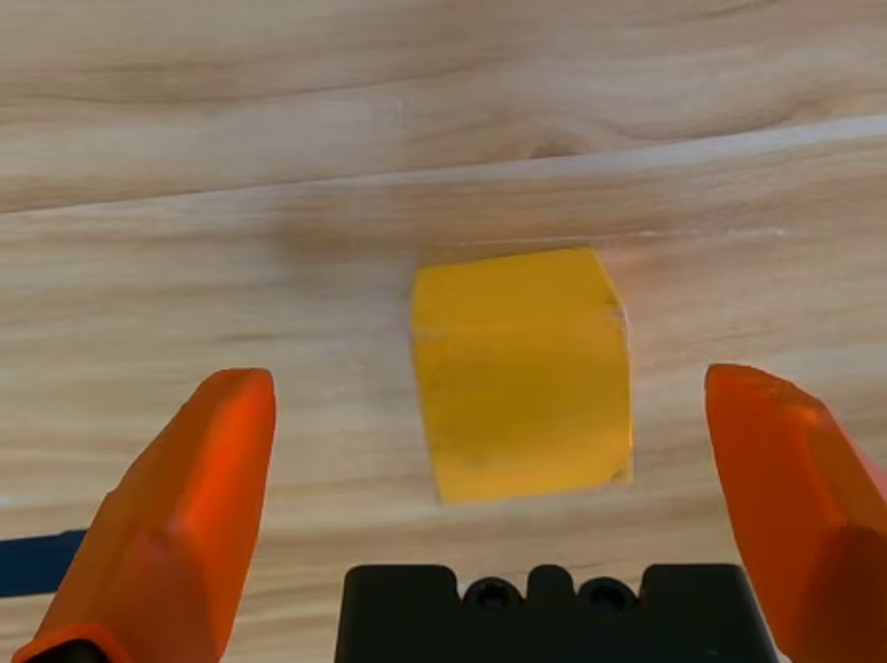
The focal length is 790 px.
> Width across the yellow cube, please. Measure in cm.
3.9
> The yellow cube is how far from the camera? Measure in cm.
14.6
